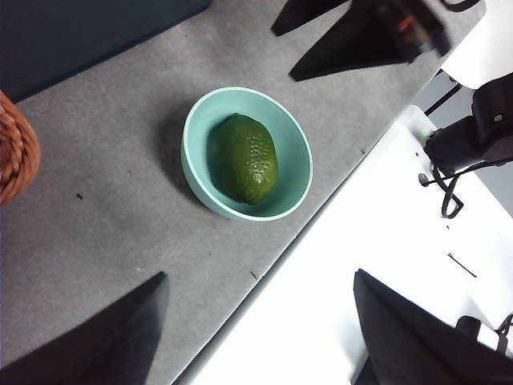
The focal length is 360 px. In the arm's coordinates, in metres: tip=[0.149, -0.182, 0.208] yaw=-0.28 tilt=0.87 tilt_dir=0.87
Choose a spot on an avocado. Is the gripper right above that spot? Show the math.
Avocado: at (242, 157)
Going straight down, the gripper lands at: (158, 322)
Gap right in the image ≈ 0.044 m
Gap up in the image ≈ 0.126 m
Image right, in the arm's axes = (cos(yaw), sin(yaw)) = (cos(-0.28), sin(-0.28)) = (0.961, -0.276)
Image up, in the arm's axes = (-sin(yaw), cos(yaw)) = (0.276, 0.961)
Move = gap right * image right + gap up * image up = 0.044 * (0.961, -0.276) + 0.126 * (0.276, 0.961) = (0.077, 0.109) m
New position = tip + move = (0.149, -0.182) + (0.077, 0.109) = (0.226, -0.073) m
Distance to move = sqrt(0.077^2 + 0.109^2) = 0.133 m
Lined up (within 0.02 m)? 0.133 >= 0.02, so no
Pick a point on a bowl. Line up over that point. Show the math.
Bowl: at (201, 120)
Going straight down, the gripper lands at: (158, 322)
Gap right in the image ≈ 0.013 m
Gap up in the image ≈ 0.165 m
Image right, in the arm's axes = (cos(yaw), sin(yaw)) = (cos(-0.28), sin(-0.28)) = (0.961, -0.276)
Image up, in the arm's axes = (-sin(yaw), cos(yaw)) = (0.276, 0.961)
Move = gap right * image right + gap up * image up = 0.013 * (0.961, -0.276) + 0.165 * (0.276, 0.961) = (0.058, 0.155) m
New position = tip + move = (0.149, -0.182) + (0.058, 0.155) = (0.207, -0.027) m
Distance to move = sqrt(0.058^2 + 0.155^2) = 0.165 m
Lined up before moving (within 0.02 m)? 0.165 >= 0.02, so no
